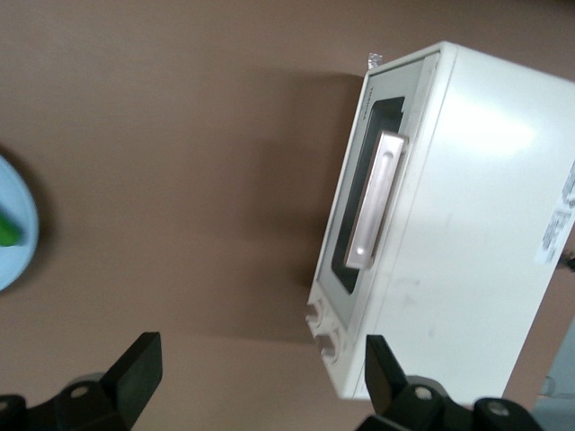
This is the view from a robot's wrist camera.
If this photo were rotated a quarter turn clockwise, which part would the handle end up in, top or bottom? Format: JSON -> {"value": "bottom"}
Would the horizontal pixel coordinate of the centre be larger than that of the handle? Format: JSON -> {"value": "no"}
